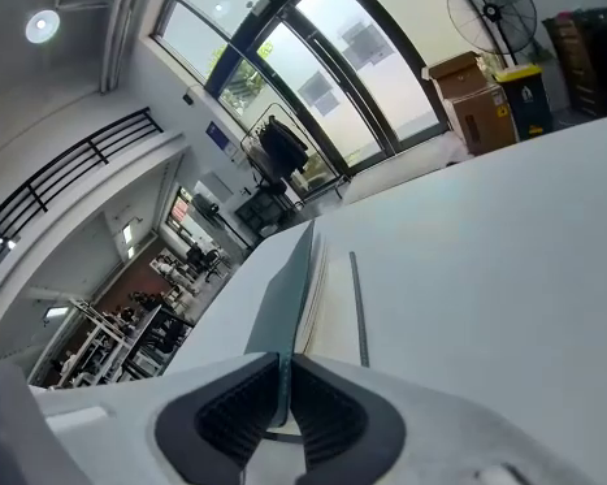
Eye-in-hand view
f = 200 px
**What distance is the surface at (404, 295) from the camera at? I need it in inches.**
6.7

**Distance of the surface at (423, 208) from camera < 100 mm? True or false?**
false

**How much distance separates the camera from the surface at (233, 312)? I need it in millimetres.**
374

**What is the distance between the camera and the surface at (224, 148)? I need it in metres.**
3.105

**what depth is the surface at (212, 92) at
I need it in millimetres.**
2675

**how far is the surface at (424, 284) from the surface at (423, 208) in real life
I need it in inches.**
4.6

